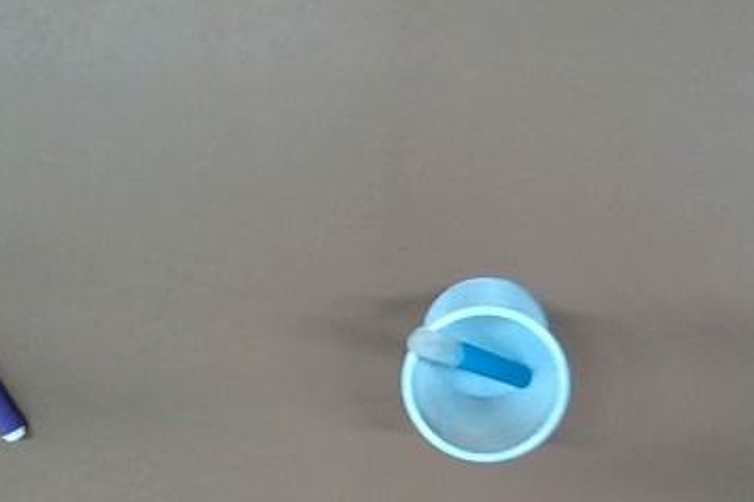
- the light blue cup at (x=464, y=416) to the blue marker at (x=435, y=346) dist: 81 mm.
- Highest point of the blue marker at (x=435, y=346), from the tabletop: 97 mm.
